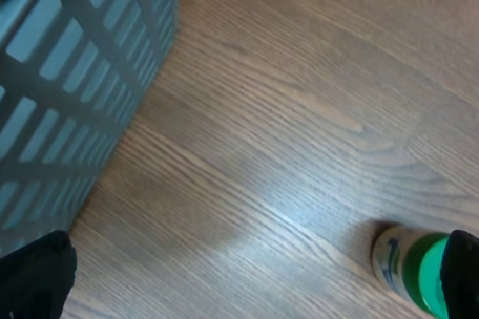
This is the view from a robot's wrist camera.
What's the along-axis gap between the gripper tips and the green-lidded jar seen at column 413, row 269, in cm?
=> It's 11.7cm.
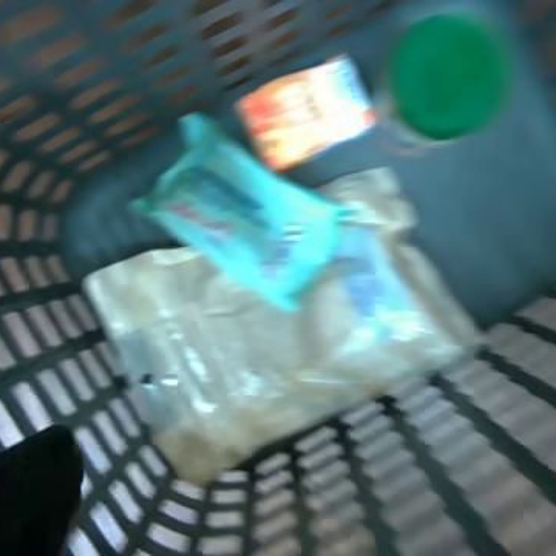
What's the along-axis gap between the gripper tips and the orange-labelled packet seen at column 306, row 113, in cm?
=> It's 28.7cm.
